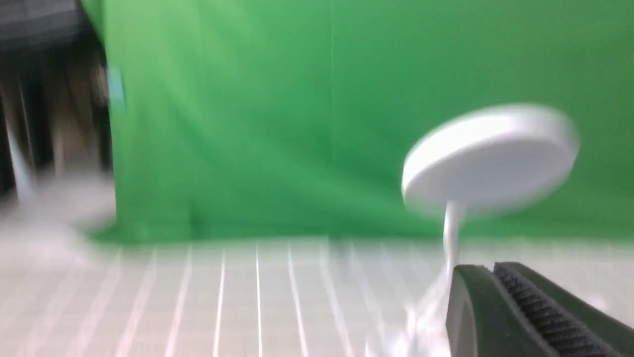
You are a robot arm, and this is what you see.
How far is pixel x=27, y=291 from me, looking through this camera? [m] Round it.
Maybe 0.56 m.
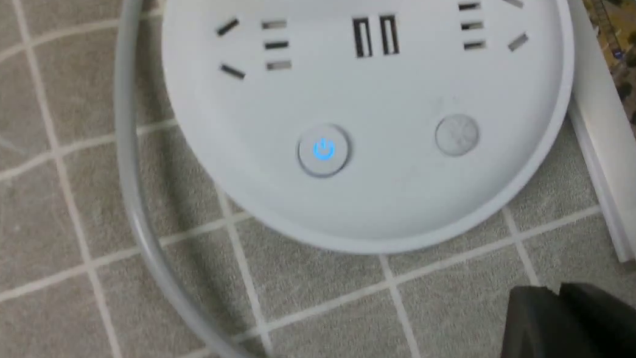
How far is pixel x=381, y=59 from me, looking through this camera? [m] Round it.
Maybe 0.17 m.
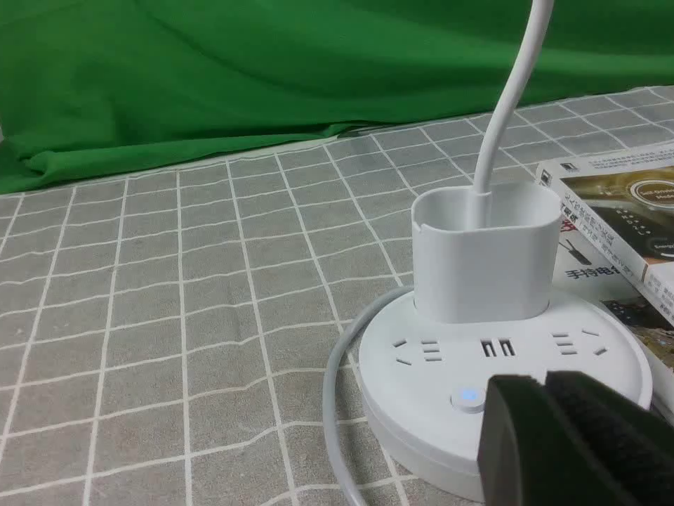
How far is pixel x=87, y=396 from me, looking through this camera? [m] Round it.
Maybe 0.34 m.
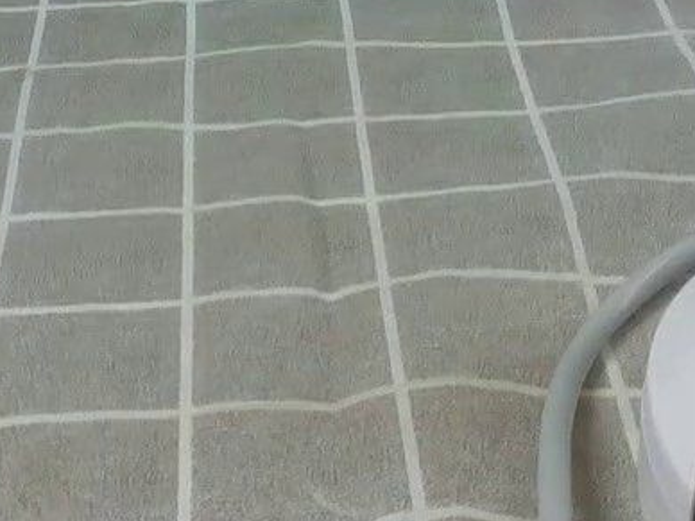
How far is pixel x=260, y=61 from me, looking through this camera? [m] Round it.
Maybe 0.47 m.
